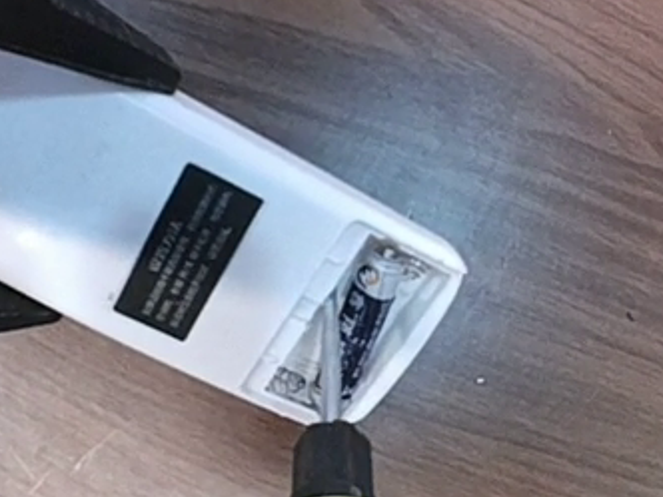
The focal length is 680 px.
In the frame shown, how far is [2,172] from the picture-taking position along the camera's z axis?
0.394 feet

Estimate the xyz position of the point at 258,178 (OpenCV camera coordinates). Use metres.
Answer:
(-0.014, -0.013, 0.130)

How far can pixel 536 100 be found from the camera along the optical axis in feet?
0.590

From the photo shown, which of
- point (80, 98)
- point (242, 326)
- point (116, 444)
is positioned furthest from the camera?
point (116, 444)

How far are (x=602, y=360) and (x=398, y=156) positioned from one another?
0.080 m

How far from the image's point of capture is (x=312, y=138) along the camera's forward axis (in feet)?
0.576

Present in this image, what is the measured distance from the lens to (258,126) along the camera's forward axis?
17.5 cm

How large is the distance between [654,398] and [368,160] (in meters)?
0.107

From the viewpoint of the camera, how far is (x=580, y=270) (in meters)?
0.178

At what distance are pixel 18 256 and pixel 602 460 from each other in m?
0.159

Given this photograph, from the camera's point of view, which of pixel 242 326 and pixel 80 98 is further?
pixel 242 326

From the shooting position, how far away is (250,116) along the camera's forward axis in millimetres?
175

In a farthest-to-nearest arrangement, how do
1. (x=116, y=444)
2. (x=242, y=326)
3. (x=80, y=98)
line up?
(x=116, y=444), (x=242, y=326), (x=80, y=98)

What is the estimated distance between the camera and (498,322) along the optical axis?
17.6cm

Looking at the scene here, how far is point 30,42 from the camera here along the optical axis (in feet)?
0.314

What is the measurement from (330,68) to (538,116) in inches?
2.32

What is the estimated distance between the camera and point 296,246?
0.447 feet

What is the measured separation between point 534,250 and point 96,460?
0.130m

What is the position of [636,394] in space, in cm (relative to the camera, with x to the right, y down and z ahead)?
(8.7, 4.3, 17.8)

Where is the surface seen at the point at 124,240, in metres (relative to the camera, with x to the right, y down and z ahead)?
(-0.041, -0.001, 0.131)

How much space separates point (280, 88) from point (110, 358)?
8.4 centimetres

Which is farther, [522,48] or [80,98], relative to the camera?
[522,48]

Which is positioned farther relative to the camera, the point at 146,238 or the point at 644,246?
the point at 644,246
